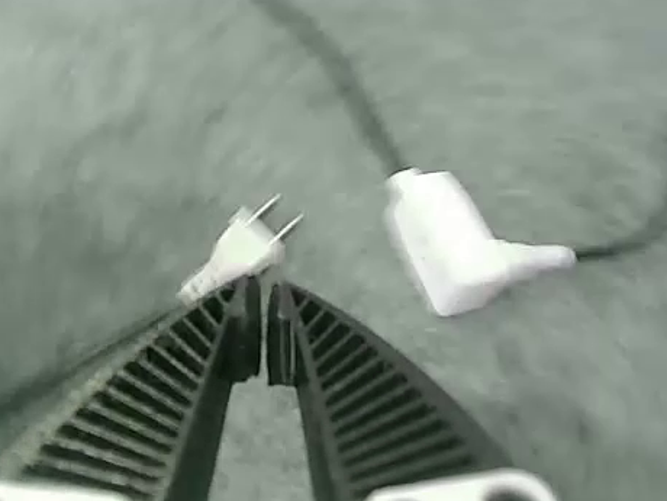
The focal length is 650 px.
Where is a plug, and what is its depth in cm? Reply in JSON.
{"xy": [244, 246], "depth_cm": 24.6}
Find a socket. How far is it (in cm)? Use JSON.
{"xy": [450, 243], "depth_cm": 23.0}
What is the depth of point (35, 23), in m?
0.293
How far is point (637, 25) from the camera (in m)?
0.349
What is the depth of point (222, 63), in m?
0.295
